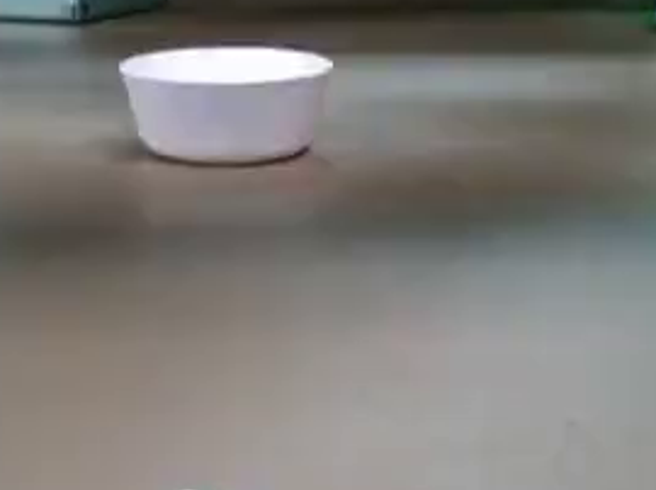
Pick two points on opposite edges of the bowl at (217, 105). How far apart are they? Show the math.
Actual size ≈ 10.4 cm
Edge pixels: (132, 105), (321, 105)
Size in the image = 321 − 132 = 189 px
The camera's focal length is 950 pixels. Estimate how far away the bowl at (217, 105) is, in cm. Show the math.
Depth = focal length × actual size / size in the image = 950 × 10.4 / 189 = 52.3 cm
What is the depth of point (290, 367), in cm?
29.4
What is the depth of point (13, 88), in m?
0.726
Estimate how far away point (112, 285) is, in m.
0.357
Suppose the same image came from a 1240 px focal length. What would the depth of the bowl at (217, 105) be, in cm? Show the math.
Depth = focal length × actual size / size in the image = 1240 × 10.4 / 189 = 68.2 cm
